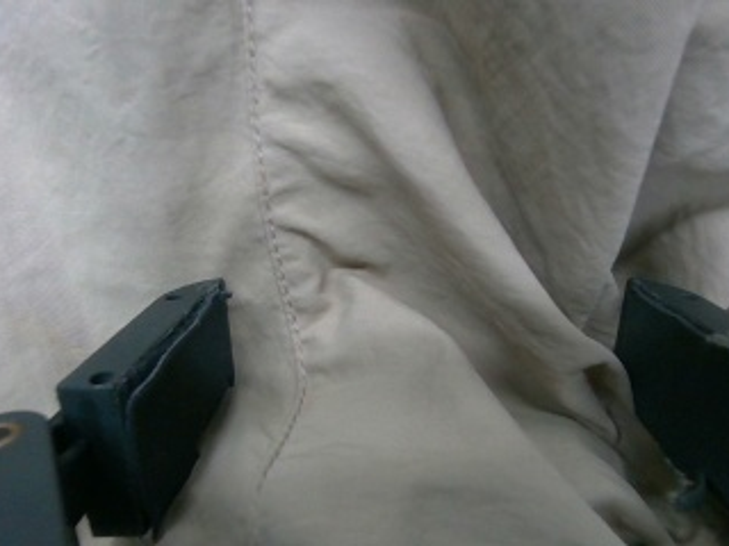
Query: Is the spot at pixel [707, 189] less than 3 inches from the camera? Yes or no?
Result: No.
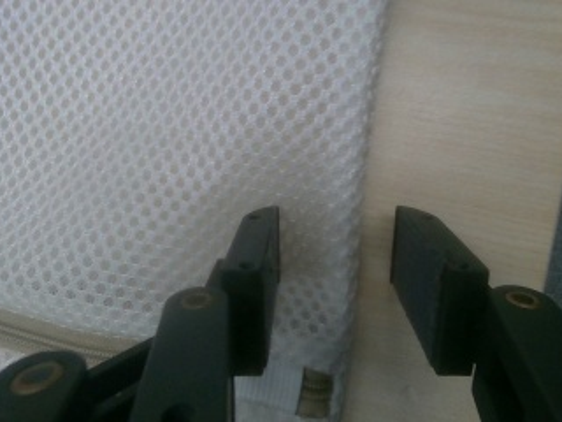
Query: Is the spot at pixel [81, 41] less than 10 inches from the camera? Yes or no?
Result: Yes.
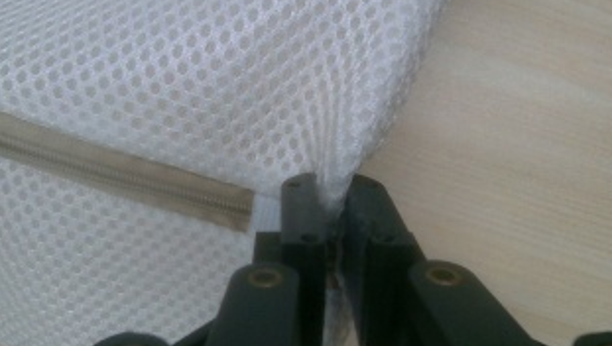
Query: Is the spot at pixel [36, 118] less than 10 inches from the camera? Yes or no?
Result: Yes.
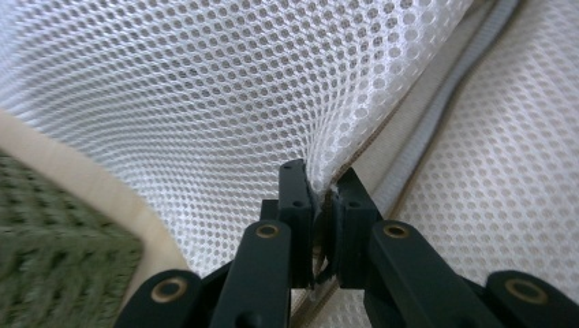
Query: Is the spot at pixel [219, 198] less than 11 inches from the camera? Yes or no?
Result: Yes.
